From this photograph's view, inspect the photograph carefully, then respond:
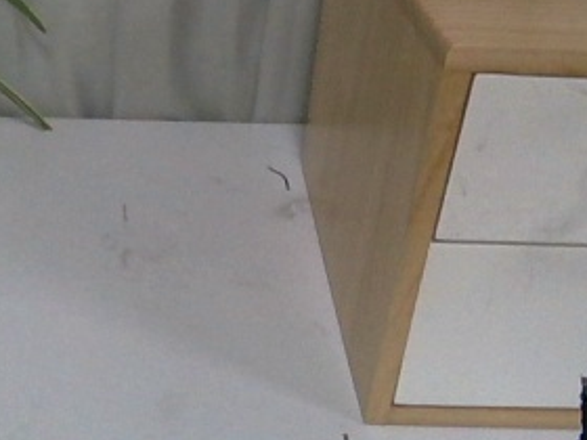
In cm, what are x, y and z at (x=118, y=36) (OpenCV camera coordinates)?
(-13.9, -14.6, 65.0)

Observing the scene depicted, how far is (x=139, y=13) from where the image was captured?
0.64m

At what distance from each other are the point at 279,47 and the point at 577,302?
339 mm

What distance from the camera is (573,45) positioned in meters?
0.34

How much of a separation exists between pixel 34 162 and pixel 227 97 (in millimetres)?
173

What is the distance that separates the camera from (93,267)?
1.726 ft

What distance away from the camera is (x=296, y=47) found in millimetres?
664

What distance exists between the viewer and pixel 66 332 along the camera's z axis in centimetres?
47.4

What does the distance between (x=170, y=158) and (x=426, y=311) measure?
1.008 feet

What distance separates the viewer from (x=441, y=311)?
0.40 meters

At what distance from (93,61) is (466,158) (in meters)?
0.40

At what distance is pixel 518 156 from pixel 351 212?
0.14 meters

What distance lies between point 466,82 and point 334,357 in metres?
0.20

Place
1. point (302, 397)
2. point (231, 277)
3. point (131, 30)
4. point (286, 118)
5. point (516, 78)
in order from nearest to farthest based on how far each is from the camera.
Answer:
point (516, 78) < point (302, 397) < point (231, 277) < point (131, 30) < point (286, 118)

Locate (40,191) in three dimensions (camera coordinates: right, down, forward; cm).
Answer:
(-18.2, -2.0, 58.7)

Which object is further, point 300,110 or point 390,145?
point 300,110

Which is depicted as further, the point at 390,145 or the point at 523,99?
the point at 390,145

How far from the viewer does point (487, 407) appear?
44.9 centimetres

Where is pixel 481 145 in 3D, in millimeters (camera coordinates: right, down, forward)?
(74, -31, 352)

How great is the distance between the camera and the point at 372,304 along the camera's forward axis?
1.413 feet

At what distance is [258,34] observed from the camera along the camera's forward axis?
66.2cm

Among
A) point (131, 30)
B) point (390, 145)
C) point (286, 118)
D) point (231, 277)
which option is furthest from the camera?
point (286, 118)
